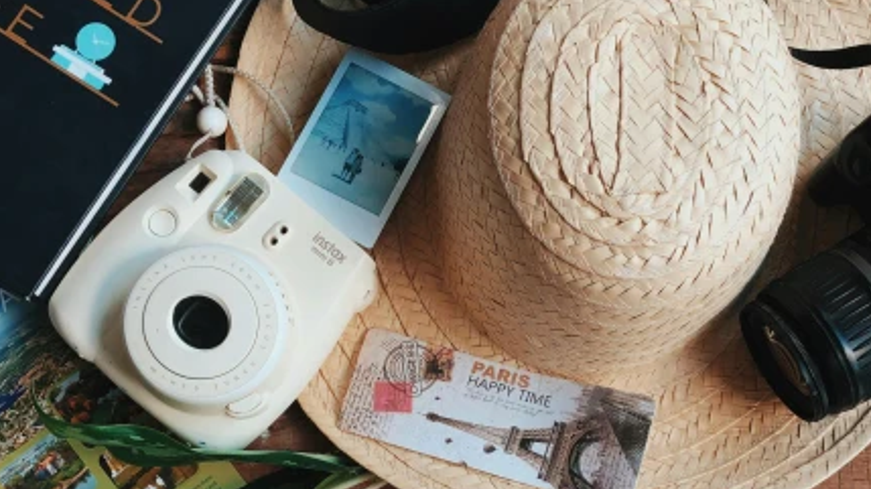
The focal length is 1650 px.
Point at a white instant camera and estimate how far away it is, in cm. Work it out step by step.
Pixel: (214, 297)
Edges: (76, 350), (360, 248)
Span in pixels = √((360 − 76)² + (350 − 248)²) = 302 px
Real span ≈ 12.3 cm
Depth = focal length × real span / span in pixels = 1650 × 12.3 / 302 = 67.2 cm
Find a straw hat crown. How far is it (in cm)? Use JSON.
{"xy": [618, 153], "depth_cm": 59.2}
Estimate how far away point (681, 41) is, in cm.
59.8
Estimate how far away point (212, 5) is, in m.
0.685
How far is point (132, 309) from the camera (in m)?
0.653
